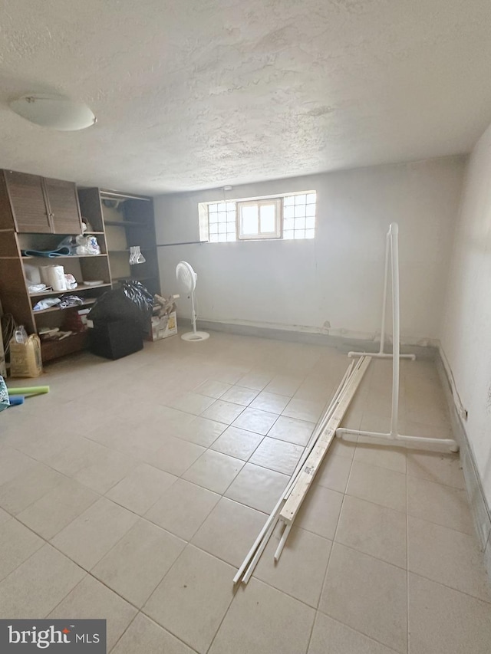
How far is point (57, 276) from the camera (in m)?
3.40
